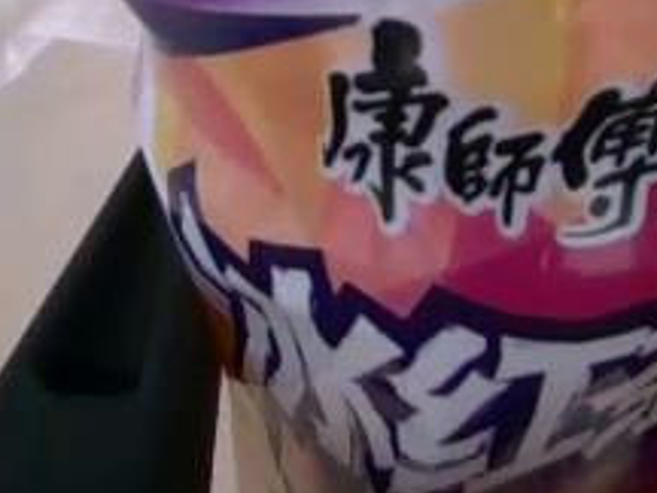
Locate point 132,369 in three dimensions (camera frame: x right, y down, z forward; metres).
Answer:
(-0.017, 0.010, 0.087)

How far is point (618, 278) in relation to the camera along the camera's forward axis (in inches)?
2.83

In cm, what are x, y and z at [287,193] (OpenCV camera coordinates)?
(-0.3, -0.4, 7.3)

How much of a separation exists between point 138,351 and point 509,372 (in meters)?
0.032

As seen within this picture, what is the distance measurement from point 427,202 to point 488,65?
0.45 inches

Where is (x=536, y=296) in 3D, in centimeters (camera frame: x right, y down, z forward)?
(1.5, 0.4, 7.2)

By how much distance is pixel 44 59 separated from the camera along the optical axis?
17.5cm

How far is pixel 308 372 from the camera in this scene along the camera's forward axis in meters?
0.084

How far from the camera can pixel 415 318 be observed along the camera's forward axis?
7.5 cm

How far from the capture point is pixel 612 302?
0.241 ft

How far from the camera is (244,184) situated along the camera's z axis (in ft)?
0.245

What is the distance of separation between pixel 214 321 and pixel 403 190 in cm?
3.0

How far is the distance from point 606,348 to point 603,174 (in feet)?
0.054

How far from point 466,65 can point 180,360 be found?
0.127 ft

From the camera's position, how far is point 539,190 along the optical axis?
6.6 centimetres

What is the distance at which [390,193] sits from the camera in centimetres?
6.9

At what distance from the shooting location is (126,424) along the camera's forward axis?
0.080 meters
